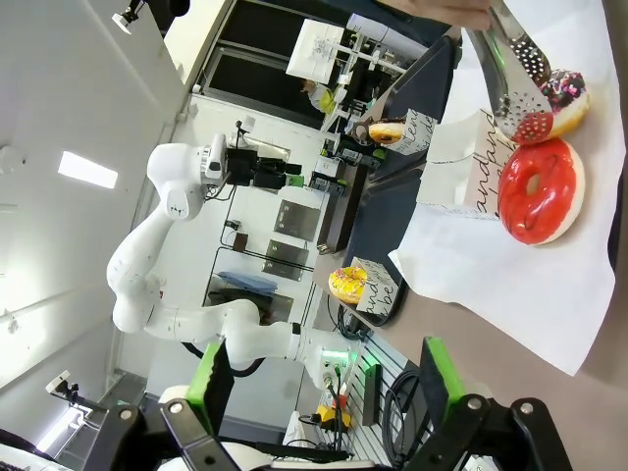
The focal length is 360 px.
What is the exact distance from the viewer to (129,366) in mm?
4131

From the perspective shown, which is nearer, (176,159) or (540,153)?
(540,153)

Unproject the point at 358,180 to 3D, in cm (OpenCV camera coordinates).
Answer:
(11.4, -16.2, 90.9)

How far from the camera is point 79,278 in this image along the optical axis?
3031 mm

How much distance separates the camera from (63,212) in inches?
100.98

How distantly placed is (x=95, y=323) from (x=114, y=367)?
1021mm

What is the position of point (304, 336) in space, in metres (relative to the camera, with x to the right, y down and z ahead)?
(-0.031, 0.286, 1.061)

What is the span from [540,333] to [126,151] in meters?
3.970

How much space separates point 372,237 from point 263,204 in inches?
155.88

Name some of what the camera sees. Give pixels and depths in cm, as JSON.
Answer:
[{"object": "red-iced donut", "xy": [537, 189], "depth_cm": 23.3}]

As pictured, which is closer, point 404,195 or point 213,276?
point 404,195

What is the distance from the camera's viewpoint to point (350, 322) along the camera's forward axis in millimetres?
1066

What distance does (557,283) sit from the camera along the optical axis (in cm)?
22.4

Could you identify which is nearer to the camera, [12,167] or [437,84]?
[437,84]

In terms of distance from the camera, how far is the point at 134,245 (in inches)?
30.27

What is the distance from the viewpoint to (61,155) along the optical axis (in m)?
2.335

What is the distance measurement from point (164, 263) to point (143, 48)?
2.740 m

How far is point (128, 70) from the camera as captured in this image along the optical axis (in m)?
2.855
